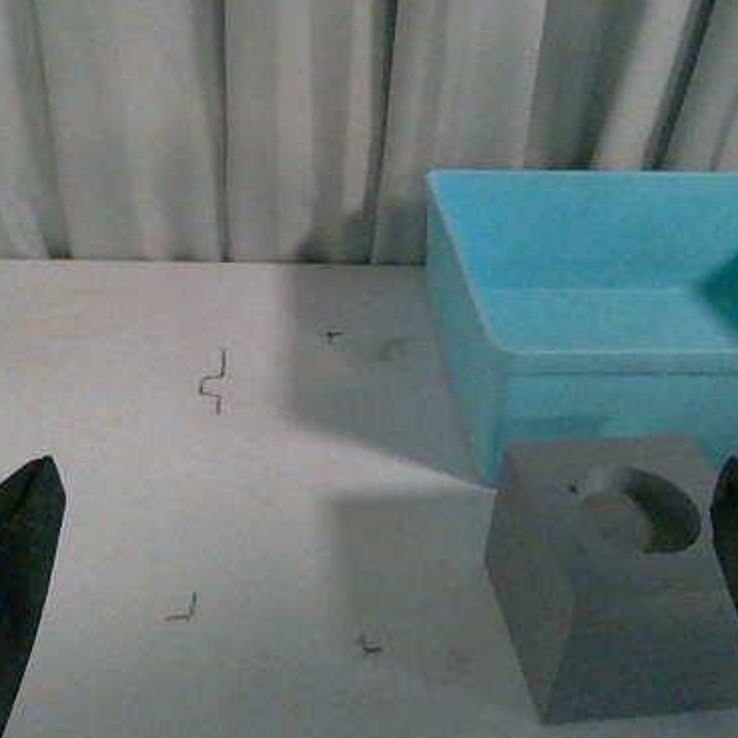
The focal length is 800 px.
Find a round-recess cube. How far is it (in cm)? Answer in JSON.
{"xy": [630, 598], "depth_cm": 29.9}
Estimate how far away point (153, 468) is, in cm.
47.4
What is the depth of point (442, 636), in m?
0.378
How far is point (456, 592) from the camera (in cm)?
40.0
